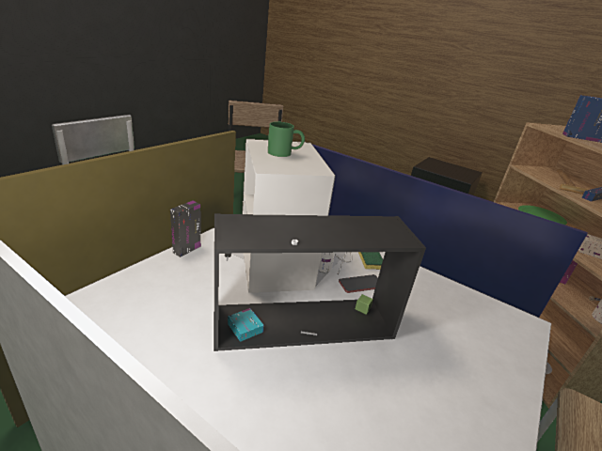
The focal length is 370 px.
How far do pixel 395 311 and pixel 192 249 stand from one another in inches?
28.63

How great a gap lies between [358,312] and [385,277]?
135 mm

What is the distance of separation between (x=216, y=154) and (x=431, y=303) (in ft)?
3.645

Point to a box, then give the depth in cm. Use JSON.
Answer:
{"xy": [245, 324], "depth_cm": 98.2}

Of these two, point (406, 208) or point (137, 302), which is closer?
point (137, 302)

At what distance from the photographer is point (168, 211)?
62.25 inches

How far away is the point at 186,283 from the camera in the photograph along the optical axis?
116.0 centimetres

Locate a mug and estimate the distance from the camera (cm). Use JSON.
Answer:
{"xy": [282, 139], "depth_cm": 107.3}

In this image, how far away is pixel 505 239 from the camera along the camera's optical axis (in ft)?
4.856

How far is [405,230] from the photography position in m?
0.972

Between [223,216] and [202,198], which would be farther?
[202,198]

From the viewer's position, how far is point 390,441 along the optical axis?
0.790 meters

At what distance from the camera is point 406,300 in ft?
3.227

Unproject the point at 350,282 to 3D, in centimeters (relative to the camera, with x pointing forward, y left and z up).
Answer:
(125.3, -16.8, -19.4)

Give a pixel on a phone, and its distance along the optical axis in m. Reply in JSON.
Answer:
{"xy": [358, 283], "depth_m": 1.254}

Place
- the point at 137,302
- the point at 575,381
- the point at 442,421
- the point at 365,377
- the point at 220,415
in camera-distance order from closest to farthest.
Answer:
the point at 220,415, the point at 442,421, the point at 365,377, the point at 137,302, the point at 575,381

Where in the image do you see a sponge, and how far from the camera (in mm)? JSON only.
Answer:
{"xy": [371, 259], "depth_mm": 1359}

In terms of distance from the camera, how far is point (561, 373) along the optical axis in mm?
1907

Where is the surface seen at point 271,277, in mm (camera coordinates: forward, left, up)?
(1142, 92, -162)

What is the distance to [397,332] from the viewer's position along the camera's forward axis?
1.042m

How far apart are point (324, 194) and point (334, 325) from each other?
1.236ft
